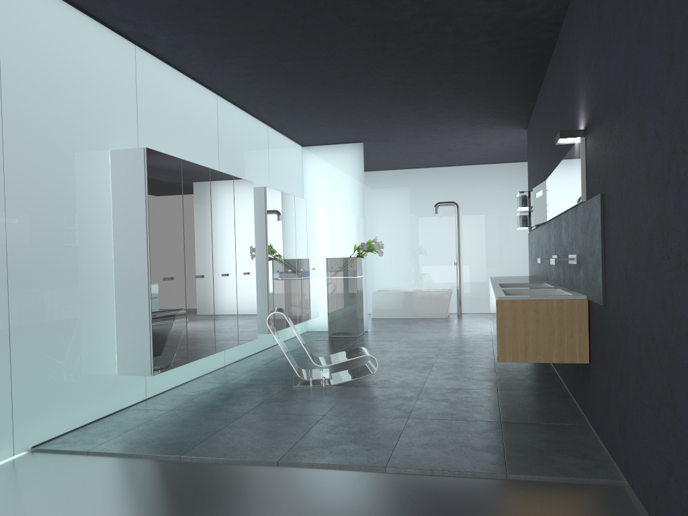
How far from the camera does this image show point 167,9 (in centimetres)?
548

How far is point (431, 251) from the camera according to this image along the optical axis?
15.4 m

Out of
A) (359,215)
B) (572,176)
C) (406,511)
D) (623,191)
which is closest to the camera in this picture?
(406,511)

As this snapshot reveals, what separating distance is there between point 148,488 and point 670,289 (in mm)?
3284

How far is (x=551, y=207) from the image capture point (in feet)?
23.2

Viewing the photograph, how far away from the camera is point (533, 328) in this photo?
16.4 feet

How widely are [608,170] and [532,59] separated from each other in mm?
3650

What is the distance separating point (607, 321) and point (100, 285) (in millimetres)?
4417

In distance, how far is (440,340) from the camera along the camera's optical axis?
10.4 metres

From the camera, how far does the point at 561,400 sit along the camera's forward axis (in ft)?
19.2

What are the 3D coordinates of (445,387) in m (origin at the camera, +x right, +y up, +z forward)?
(1.12, -1.29, 6.58)

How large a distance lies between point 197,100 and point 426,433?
518 centimetres

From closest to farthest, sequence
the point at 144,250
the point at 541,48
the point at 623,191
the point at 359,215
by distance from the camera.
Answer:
the point at 623,191, the point at 144,250, the point at 541,48, the point at 359,215

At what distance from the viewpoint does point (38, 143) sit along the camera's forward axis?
4.90 m

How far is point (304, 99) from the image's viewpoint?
8.67 m

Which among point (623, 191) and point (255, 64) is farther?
point (255, 64)

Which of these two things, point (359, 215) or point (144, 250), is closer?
point (144, 250)

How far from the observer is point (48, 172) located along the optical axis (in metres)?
5.01

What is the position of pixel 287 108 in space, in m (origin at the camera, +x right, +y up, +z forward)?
(-0.87, 2.49, 9.13)

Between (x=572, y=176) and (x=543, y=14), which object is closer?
(x=572, y=176)

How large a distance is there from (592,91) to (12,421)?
16.8 ft

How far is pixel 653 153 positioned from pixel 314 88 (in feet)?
19.0

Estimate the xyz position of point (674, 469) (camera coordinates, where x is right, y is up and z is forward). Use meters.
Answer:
(1.53, -0.92, 2.75)
